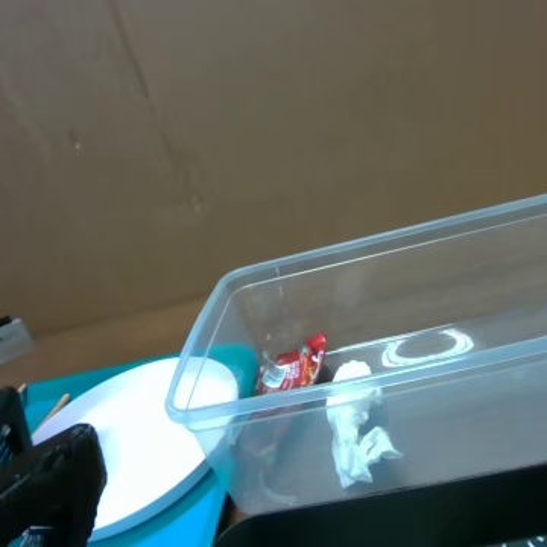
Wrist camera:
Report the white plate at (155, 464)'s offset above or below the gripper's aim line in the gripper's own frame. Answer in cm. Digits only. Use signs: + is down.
21.4
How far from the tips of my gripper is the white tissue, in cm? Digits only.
20.7
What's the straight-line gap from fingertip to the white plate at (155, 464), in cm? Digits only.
32.6
